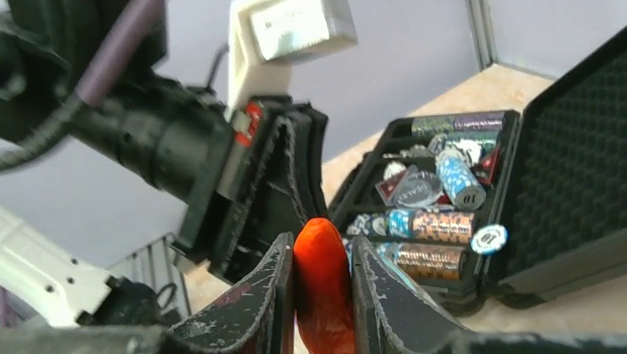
Query: Pick the farther one: pixel (69, 303) or the orange-red carrot-shaped toy at (322, 284).
Result: pixel (69, 303)
Query: Pixel (45, 71) — depth (m)? Just the number.
Result: 0.246
Query: Could you estimate how far pixel (565, 146) is from the camera (m)? Just the number.
Result: 0.487
Query: Please determine how far apart pixel (45, 71) and the orange-red carrot-shaped toy at (322, 284) are. Measure in m. Just the number.
Result: 0.211
Query: What is the distance between the camera and pixel (381, 351) (m)? Just the number.
Result: 0.081
